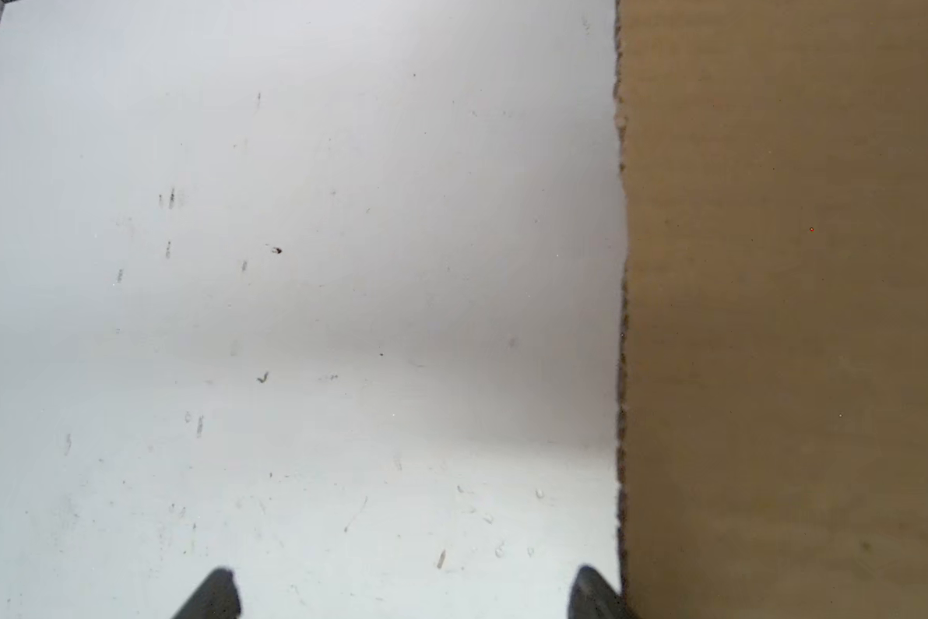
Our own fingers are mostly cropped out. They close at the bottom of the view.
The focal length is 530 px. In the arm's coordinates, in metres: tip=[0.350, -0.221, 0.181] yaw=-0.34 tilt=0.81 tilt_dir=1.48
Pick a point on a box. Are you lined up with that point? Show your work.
Box: pixel (887, 41)
Where the gripper would land if it went straight down: (484, 517)
Offset right in the image ≈ 0.103 m
Offset up in the image ≈ 0.097 m
Image right, in the arm's axes = (cos(yaw), sin(yaw)) = (cos(-0.34), sin(-0.34)) = (0.943, -0.333)
Image up, in the arm's axes = (-sin(yaw), cos(yaw)) = (0.333, 0.943)
Move = offset right * image right + offset up * image up = 0.103 * (0.943, -0.333) + 0.097 * (0.333, 0.943) = (0.129, 0.057) m
New position = tip + move = (0.350, -0.221) + (0.129, 0.057) = (0.479, -0.164) m
Length of the move = sqrt(0.129^2 + 0.057^2) = 0.141 m
Lined up (within 0.02 m)? 0.141 >= 0.02, so no
